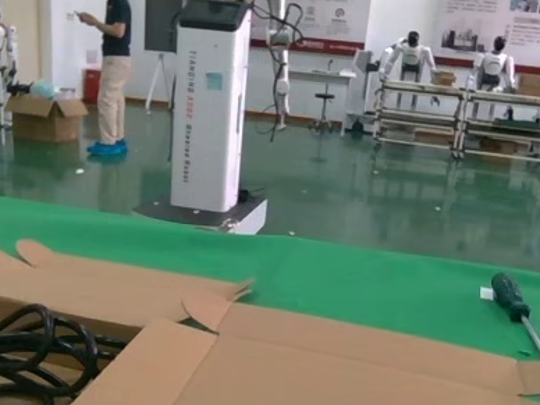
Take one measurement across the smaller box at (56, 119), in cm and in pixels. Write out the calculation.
Actual size ≈ 61.8 cm
Edges: (13, 115), (81, 122)
Size in the image = √((81 - 13)² + (122 - 115)²) = 68 px
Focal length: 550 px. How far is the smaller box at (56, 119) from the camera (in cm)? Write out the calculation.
Distance = focal length · actual size / size in the image = 550 · 61.8 / 68 = 499.9 cm
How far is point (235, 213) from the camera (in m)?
2.604
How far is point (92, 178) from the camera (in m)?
4.120
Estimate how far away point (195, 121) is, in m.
2.524
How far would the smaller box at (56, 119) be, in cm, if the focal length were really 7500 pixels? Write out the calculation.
Distance = focal length · actual size / size in the image = 7500 · 61.8 / 68 = 6816.2 cm
